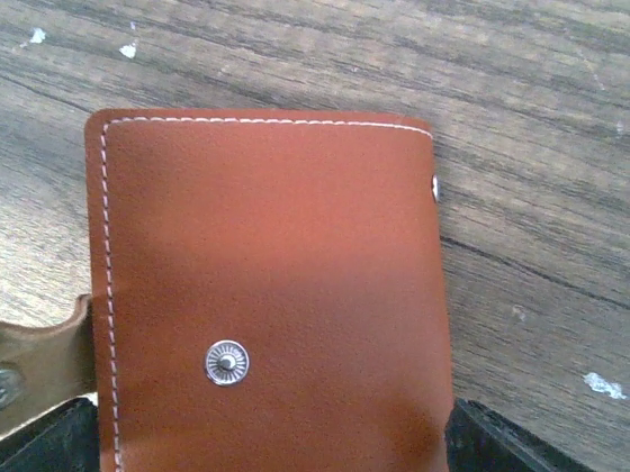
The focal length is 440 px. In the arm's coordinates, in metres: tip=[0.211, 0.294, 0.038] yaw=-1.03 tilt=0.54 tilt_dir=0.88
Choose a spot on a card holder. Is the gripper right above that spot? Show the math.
Card holder: pixel (273, 370)
Going straight down, the gripper lands at: (275, 427)
Offset right in the picture ≈ 0.001 m
Offset up in the picture ≈ 0.013 m
Picture right, in the arm's axes = (cos(yaw), sin(yaw)) = (cos(-1.03), sin(-1.03)) = (0.515, -0.857)
Picture up, in the arm's axes = (-sin(yaw), cos(yaw)) = (0.857, 0.515)
Move = offset right × picture right + offset up × picture up = 0.001 × (0.515, -0.857) + 0.013 × (0.857, 0.515) = (0.012, 0.006) m
Goal = tip + move = (0.211, 0.294) + (0.012, 0.006) = (0.223, 0.300) m
Distance to move = √(0.012² + 0.006²) = 0.013 m
Lined up (within 0.02 m)? 0.013 < 0.02, so yes
